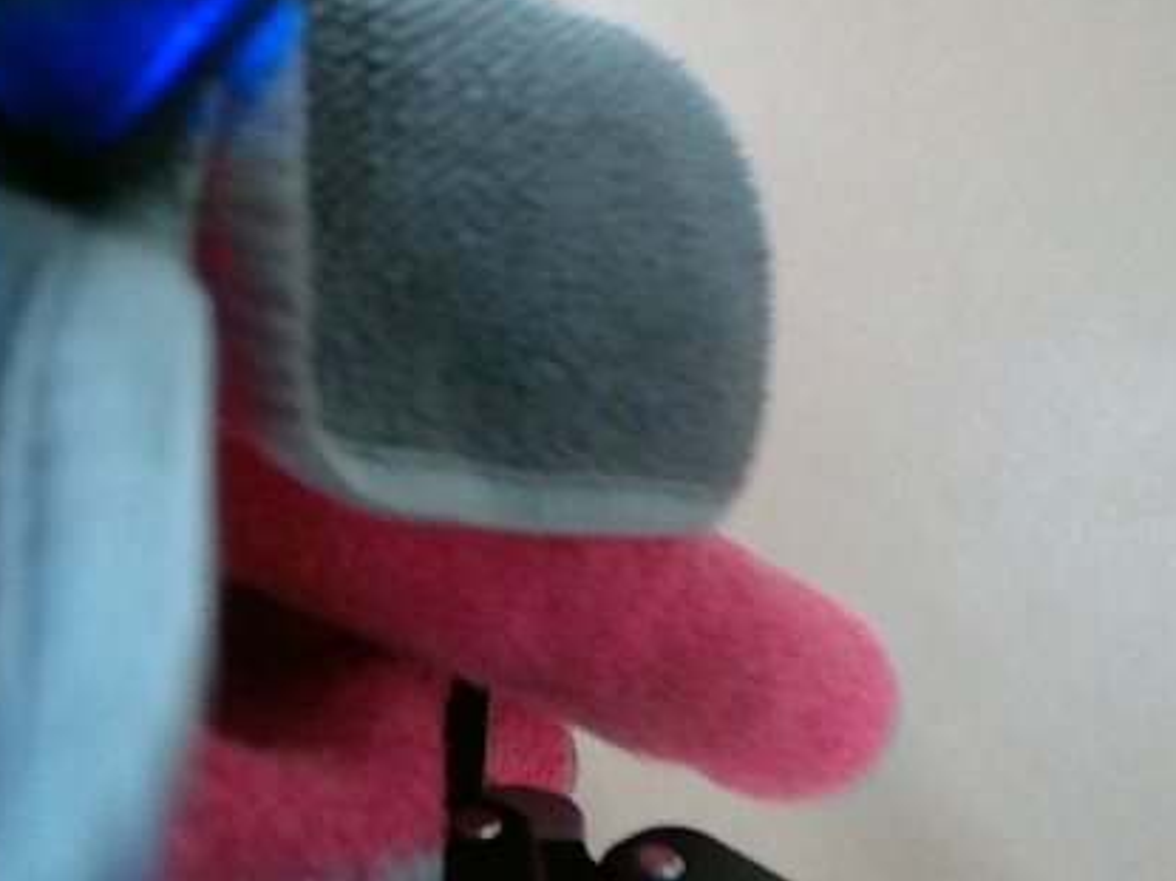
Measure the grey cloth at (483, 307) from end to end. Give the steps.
Real size: about 5.4 cm
Edge pixels: (408, 512), (590, 17)
Size in pixels = sqrt((590 - 408)^2 + (512 - 17)^2) = 527 px
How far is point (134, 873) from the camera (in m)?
0.080
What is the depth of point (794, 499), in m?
0.472
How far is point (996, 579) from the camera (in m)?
0.414
